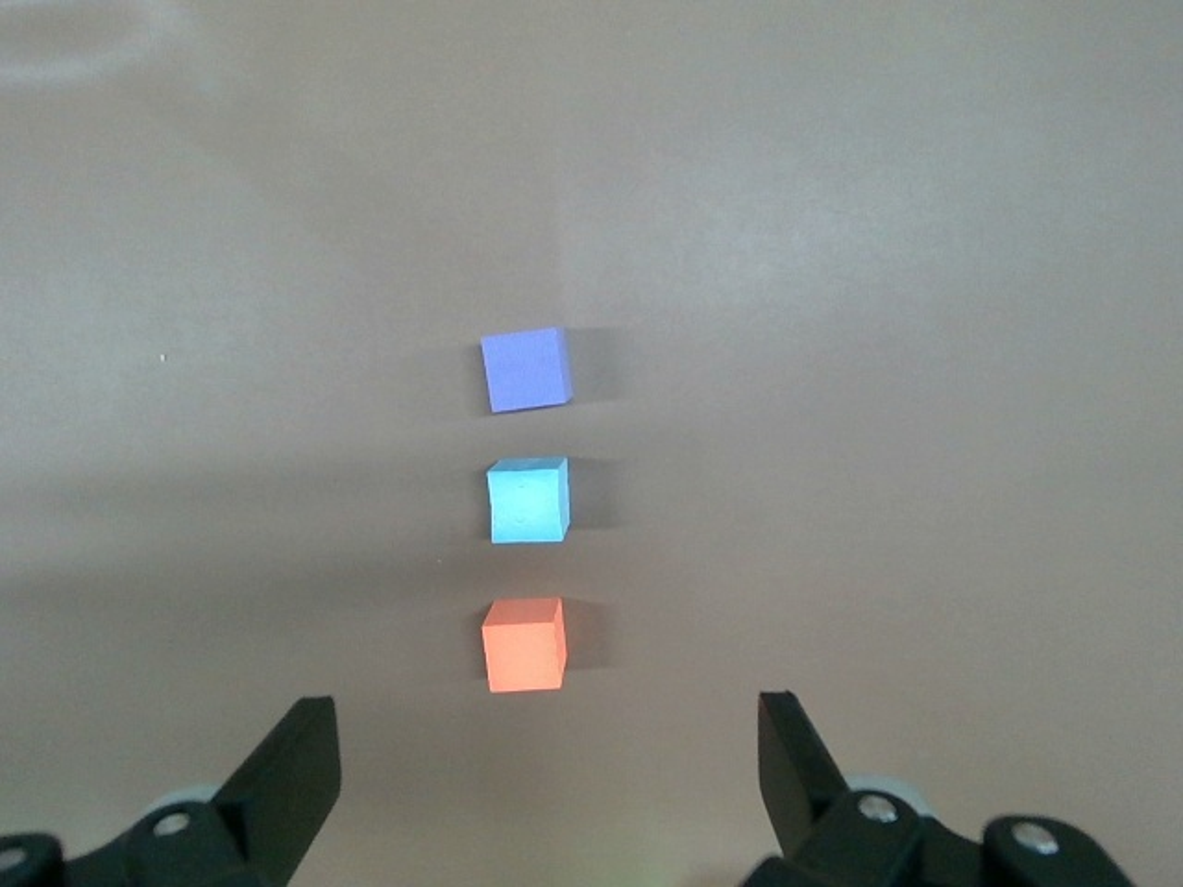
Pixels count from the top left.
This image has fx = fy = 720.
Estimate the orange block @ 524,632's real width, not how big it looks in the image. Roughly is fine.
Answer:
7 centimetres.
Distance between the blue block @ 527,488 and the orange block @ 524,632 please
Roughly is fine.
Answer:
13 centimetres.
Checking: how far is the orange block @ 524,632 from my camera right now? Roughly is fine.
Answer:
60 centimetres.
